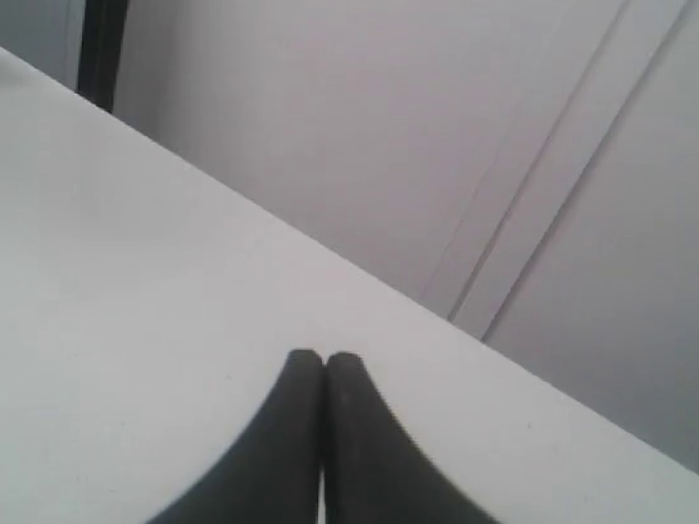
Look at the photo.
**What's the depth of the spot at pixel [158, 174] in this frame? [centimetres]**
64.9

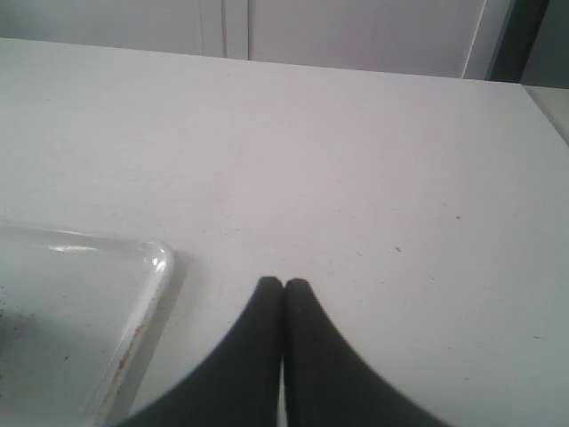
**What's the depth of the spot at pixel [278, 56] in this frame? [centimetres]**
83.3

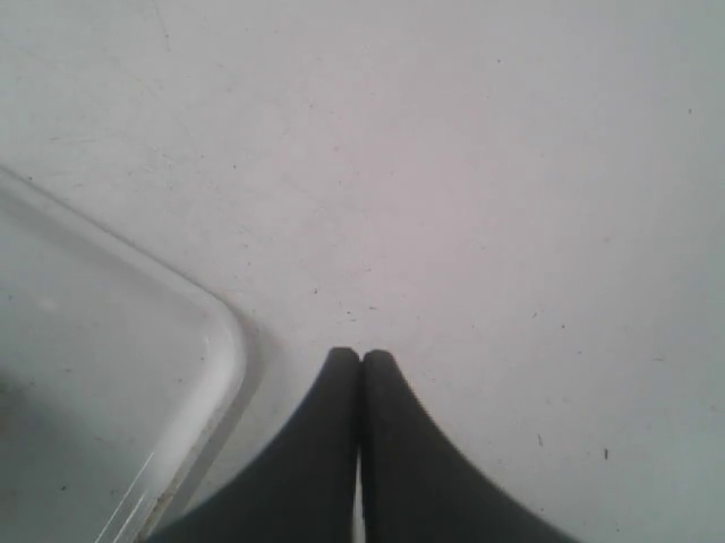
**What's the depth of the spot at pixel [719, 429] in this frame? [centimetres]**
28.2

